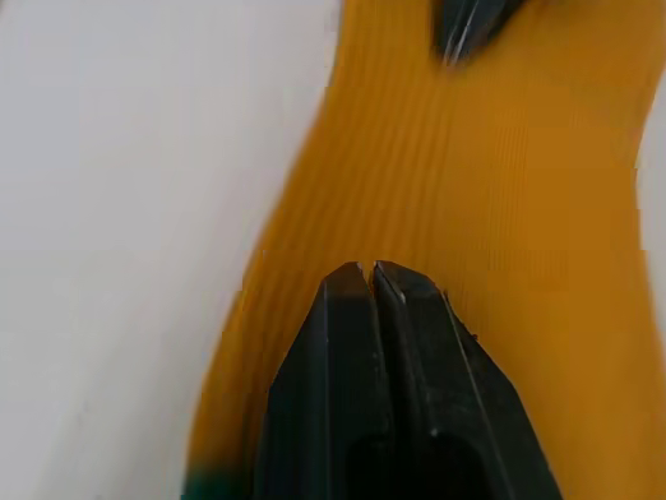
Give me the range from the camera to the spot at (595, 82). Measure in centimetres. The range from the camera to the spot at (595, 82) is 12.6 cm.
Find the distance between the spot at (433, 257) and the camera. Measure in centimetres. The camera sees the spot at (433, 257) at a depth of 10.4 cm.
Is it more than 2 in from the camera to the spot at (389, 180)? Yes
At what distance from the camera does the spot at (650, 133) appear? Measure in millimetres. The z-distance from the camera to the spot at (650, 133) is 123 mm.
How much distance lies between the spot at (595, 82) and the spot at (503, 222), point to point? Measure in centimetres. The segment joining the spot at (595, 82) and the spot at (503, 222) has a length of 5.1 cm.
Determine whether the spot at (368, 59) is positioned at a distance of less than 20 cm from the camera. Yes
